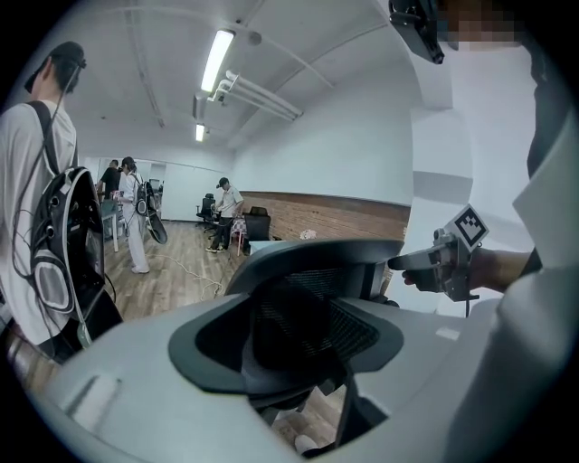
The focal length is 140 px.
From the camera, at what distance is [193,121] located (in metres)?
3.336

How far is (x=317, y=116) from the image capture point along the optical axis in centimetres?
172.4

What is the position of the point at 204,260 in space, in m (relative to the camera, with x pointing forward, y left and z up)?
(2.376, 1.617, -0.656)

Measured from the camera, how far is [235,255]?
289.5 cm

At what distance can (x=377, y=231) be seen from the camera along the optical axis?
1.245m

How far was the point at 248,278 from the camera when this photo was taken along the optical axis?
3.62 inches

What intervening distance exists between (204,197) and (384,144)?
5.969 meters

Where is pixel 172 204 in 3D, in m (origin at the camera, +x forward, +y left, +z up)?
(4.367, 4.526, 0.875)

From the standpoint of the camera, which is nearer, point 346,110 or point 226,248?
point 346,110

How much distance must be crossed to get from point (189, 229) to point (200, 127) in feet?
10.433

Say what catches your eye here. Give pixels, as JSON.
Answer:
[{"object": "backrest", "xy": [312, 312]}, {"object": "backpack", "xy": [50, 209]}]

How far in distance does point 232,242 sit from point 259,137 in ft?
9.936

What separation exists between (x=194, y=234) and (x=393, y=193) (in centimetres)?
464.0

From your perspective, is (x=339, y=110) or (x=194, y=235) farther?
(x=194, y=235)

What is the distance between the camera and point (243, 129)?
3465 millimetres

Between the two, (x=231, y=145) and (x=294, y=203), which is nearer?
(x=294, y=203)

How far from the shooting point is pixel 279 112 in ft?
6.575

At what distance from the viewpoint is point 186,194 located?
464.2cm
